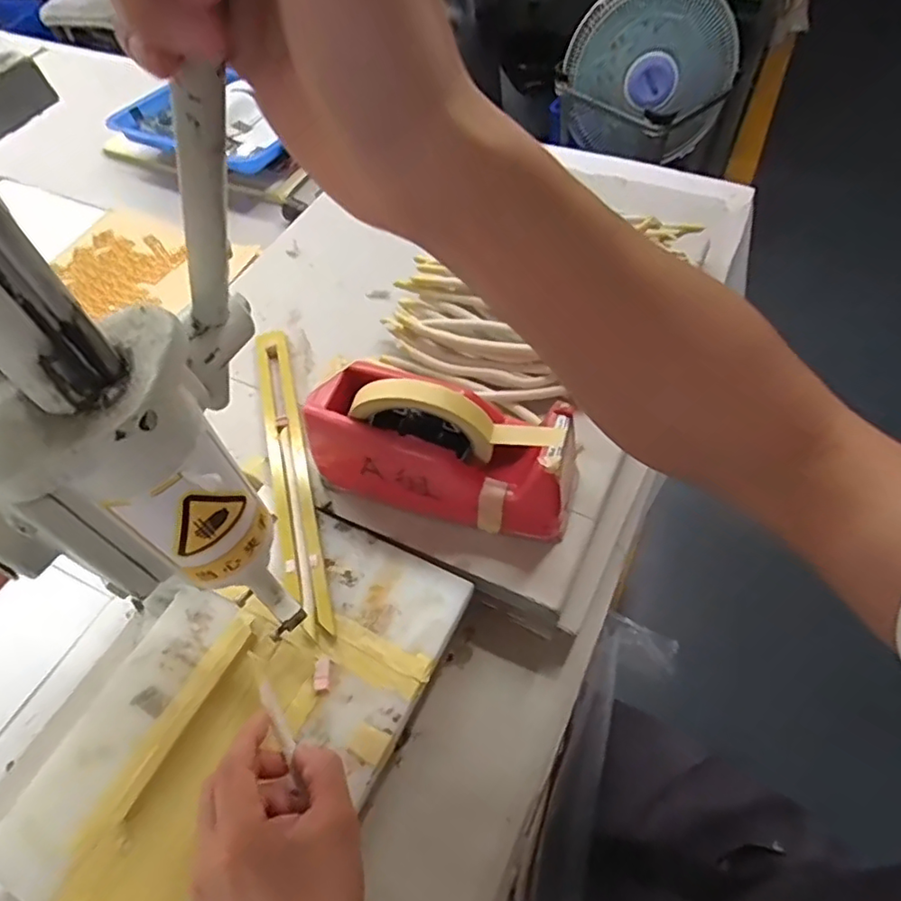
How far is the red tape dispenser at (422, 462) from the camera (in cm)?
44.6
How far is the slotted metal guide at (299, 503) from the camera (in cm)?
51.6
